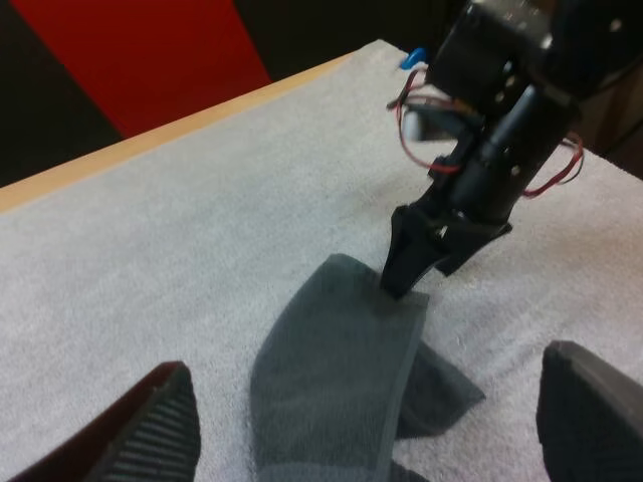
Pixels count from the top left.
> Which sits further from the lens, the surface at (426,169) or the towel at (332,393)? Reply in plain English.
Of the two, the towel at (332,393) and the surface at (426,169), the farther is the surface at (426,169).
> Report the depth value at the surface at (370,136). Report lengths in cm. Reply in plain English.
The surface at (370,136) sits 65.3 cm from the camera.
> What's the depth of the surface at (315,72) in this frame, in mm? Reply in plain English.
Seen from the camera, the surface at (315,72) lies at a depth of 715 mm.
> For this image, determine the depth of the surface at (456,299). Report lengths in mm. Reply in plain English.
In camera coordinates, the surface at (456,299) has a depth of 531 mm.
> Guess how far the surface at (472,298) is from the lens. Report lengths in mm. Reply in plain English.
The camera is separated from the surface at (472,298) by 533 mm.
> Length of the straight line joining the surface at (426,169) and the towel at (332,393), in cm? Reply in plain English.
The direct distance between the surface at (426,169) and the towel at (332,393) works out to 26.9 cm.
